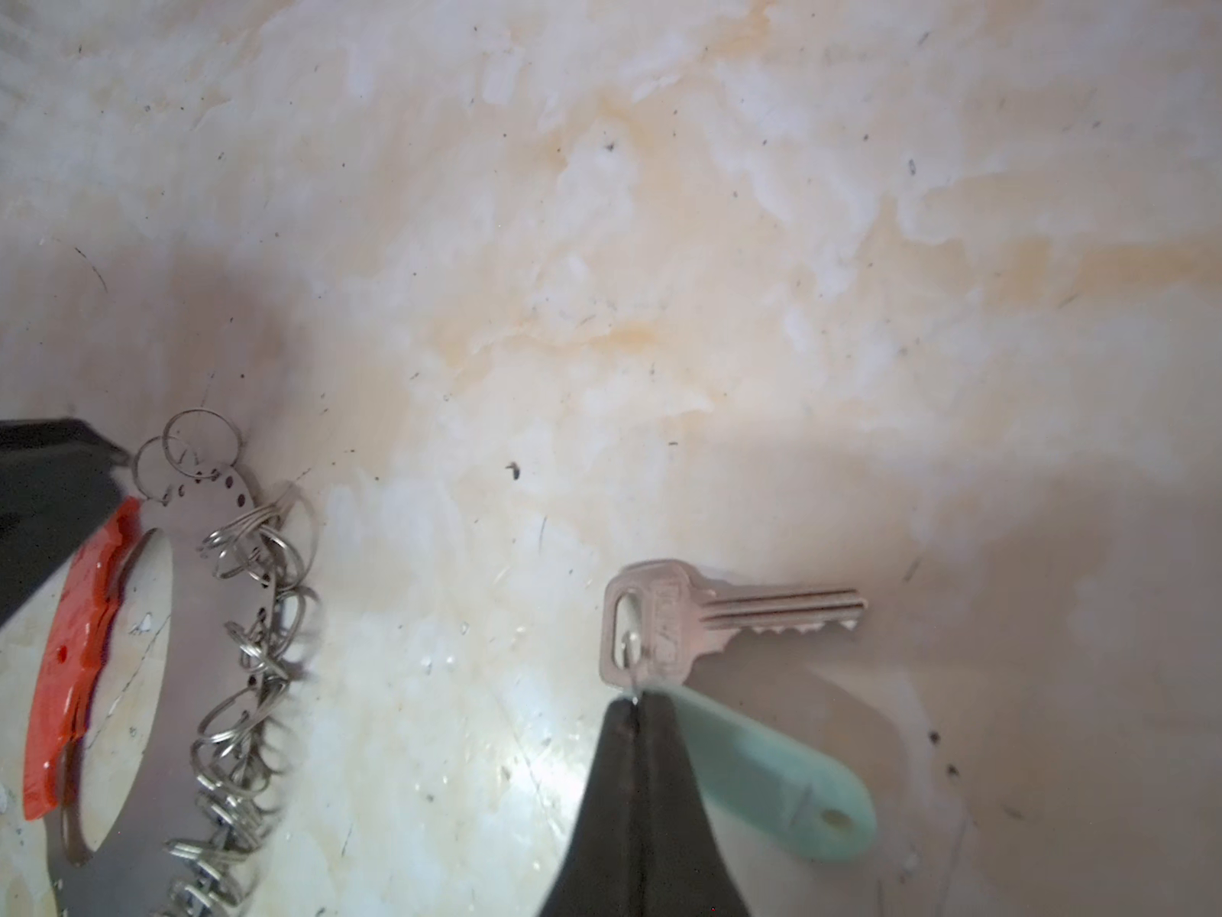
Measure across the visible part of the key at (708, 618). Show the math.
Actual span ≈ 5.3 cm
Edges: (603, 627), (866, 606)
Span in pixels = √((866 − 603)² + (627 − 606)²) = 264 px
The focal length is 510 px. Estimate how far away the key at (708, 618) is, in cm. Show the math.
Depth = focal length × actual span ÷ span in pixels = 510 × 5.3 ÷ 264 = 10.2 cm
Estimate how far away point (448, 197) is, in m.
0.155
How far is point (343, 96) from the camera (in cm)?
18.2
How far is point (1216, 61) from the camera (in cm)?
8.7
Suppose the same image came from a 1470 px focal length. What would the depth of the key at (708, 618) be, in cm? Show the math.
Depth = focal length × actual span ÷ span in pixels = 1470 × 5.3 ÷ 264 = 29.5 cm
